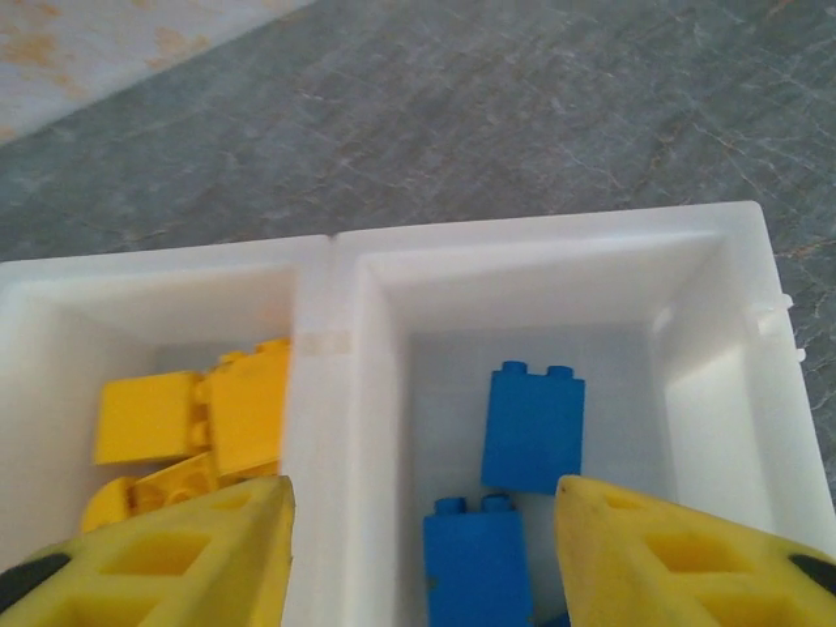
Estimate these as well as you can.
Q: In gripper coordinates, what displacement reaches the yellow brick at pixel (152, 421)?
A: Left: 103 millimeters / down: 50 millimeters / forward: 86 millimeters
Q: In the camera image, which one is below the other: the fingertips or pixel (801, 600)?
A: Pixel (801, 600)
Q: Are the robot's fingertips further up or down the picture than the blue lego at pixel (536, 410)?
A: Down
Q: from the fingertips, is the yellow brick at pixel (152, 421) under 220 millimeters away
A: Yes
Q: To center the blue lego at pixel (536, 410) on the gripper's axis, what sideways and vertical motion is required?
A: Right: 38 millimeters / down: 35 millimeters
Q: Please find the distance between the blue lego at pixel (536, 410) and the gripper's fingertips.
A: 89 millimeters
